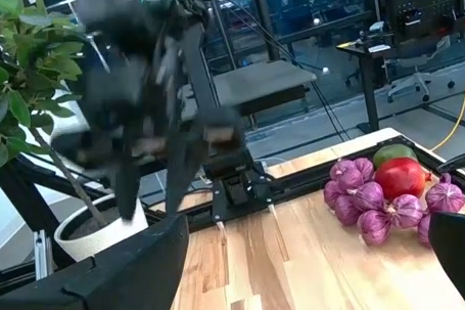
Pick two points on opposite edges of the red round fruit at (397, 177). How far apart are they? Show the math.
Physical span ≈ 8.8 cm
Edge pixels: (375, 180), (429, 175)
Span in the image = √((429 - 375)² + (180 - 175)²) = 54 px
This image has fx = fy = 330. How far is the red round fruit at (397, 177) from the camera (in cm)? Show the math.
Distance = focal length · physical span / span in the image = 330 · 8.8 / 54 = 53.8 cm
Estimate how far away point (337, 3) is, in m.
3.594
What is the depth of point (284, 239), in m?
0.569
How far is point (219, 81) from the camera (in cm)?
137.1
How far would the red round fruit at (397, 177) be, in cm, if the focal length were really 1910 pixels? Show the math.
Distance = focal length · physical span / span in the image = 1910 · 8.8 / 54 = 311.3 cm
